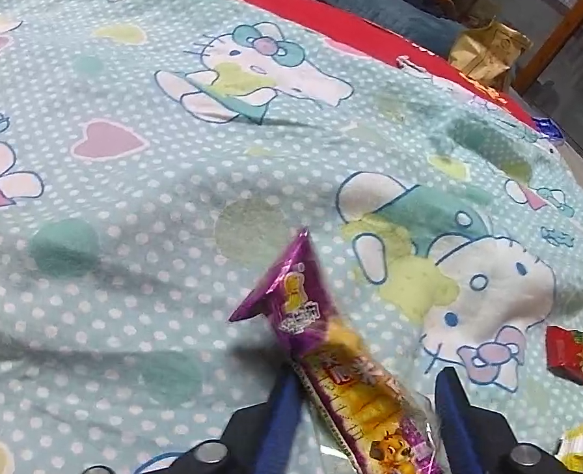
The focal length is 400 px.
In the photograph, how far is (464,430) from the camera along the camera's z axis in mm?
79

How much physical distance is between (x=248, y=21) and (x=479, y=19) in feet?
8.514

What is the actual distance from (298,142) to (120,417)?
0.143 metres

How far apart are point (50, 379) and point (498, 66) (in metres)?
0.985

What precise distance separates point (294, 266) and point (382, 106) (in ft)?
0.610

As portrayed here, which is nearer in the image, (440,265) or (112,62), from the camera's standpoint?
(440,265)

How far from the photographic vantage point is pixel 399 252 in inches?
6.20

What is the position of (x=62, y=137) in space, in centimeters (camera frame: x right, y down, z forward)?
(-9.8, -4.4, 14.6)

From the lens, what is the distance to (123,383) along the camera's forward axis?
0.094 m

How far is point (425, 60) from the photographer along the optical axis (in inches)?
17.28

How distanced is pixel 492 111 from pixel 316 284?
37.8cm

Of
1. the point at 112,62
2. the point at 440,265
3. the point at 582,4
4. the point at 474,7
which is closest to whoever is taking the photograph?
the point at 440,265

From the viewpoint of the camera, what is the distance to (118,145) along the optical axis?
15.3 cm

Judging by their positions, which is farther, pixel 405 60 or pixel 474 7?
pixel 474 7

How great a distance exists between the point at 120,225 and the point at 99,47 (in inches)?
5.83

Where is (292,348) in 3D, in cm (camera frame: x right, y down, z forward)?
(0.0, 3.0, 10.4)

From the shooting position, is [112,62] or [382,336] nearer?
[382,336]

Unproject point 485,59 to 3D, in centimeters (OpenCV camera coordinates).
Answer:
(42.7, -42.8, 78.7)

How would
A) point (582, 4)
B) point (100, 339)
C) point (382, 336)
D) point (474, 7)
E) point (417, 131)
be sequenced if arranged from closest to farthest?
point (100, 339) < point (382, 336) < point (417, 131) < point (582, 4) < point (474, 7)

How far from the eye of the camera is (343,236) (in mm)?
147

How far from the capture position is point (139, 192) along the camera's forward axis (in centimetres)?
12.1

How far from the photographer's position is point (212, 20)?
0.795 feet

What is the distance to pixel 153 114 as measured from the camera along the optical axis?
172 millimetres
